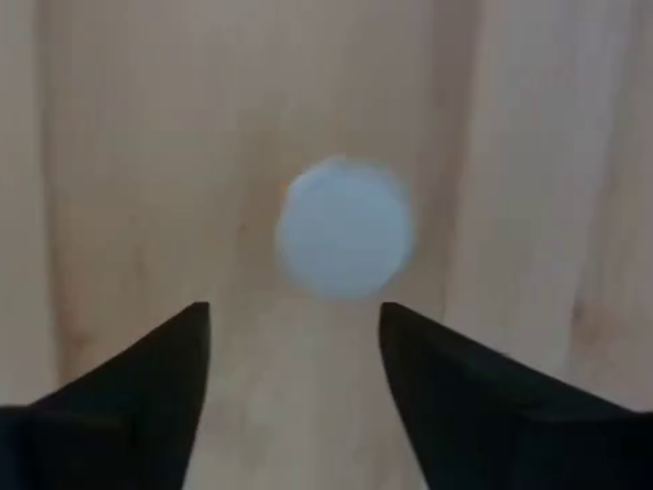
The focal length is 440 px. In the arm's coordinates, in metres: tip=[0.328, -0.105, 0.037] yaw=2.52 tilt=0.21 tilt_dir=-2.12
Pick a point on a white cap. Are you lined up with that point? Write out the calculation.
White cap: pixel (344, 245)
Where the gripper would land: (292, 283)
Offset right in the picture: about 0.008 m
Offset up in the picture: about 0.021 m
Picture right, in the arm's axes = (cos(yaw), sin(yaw)) = (cos(2.52), sin(2.52)) = (-0.813, 0.582)
Picture up, in the arm's axes = (-sin(yaw), cos(yaw)) = (-0.582, -0.813)
Move = offset right * picture right + offset up * picture up = 0.008 * (-0.813, 0.582) + 0.021 * (-0.582, -0.813) = (-0.019, -0.012) m
Goal = tip + move = (0.328, -0.105) + (-0.019, -0.012) = (0.309, -0.117) m
Length of the move = sqrt((-0.019)^2 + (-0.012)^2) = 0.022 m
Lined up (within 0.02 m)? 0.022 >= 0.02, so no
